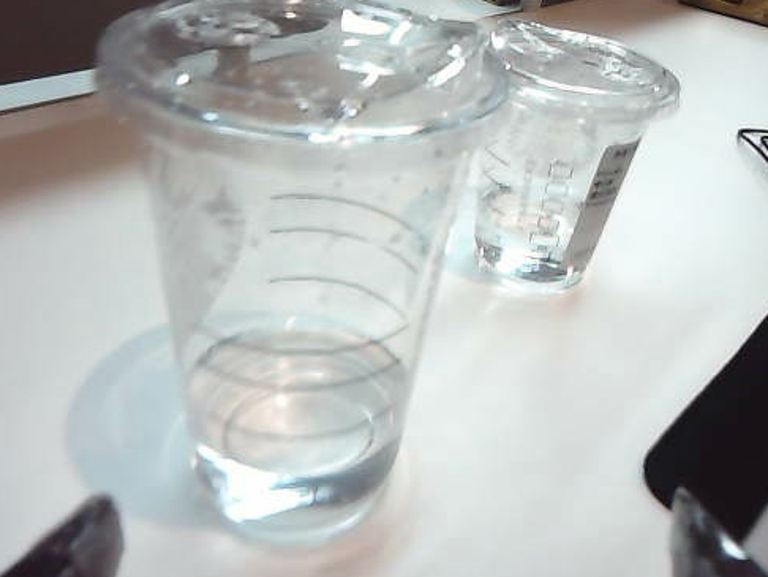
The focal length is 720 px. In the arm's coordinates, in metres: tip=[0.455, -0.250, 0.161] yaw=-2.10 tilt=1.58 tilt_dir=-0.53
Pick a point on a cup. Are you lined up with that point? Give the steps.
Cup: at (585, 95)
Spot straight below the gripper: below the picture
Offset right in the picture ≈ 0.060 m
Offset up in the picture ≈ 0.230 m
Picture right, in the arm's axes = (cos(yaw), sin(yaw)) = (cos(-2.10), sin(-2.10)) = (-0.505, -0.863)
Picture up, in the arm's axes = (-sin(yaw), cos(yaw)) = (0.863, -0.505)
Move = offset right * picture right + offset up * picture up = 0.060 * (-0.505, -0.863) + 0.230 * (0.863, -0.505) = (0.168, -0.168) m
Goal = tip + move = (0.455, -0.250) + (0.168, -0.168) = (0.623, -0.418) m
Length of the move = sqrt(0.168^2 + (-0.168)^2) = 0.238 m
Lined up (within 0.02 m)? 0.238 >= 0.02, so no
